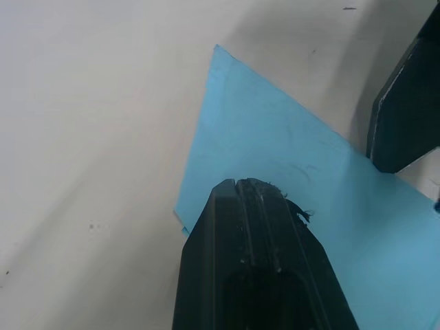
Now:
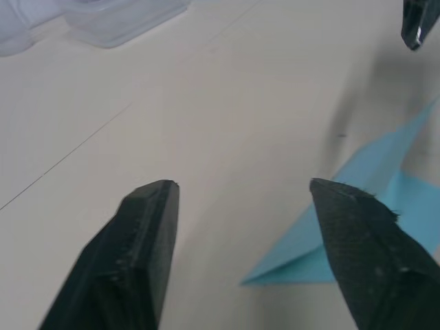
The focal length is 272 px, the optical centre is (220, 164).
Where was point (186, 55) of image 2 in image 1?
out of view
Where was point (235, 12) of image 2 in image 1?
out of view
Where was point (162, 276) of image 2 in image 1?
on the gripper
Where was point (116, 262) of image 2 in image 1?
on the gripper
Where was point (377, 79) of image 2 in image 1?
out of view
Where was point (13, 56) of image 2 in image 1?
out of view
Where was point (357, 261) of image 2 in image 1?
on the gripper
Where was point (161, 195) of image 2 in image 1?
on the gripper
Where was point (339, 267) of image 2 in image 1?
on the gripper
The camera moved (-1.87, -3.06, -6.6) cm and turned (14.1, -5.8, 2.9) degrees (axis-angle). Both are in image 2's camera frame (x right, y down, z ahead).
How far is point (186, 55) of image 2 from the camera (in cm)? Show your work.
Match in image 1: out of view, so can't triangulate
Estimated depth: about 36.0 cm
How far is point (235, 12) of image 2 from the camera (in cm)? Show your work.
Match in image 1: out of view, so can't triangulate
Estimated depth: about 43.6 cm
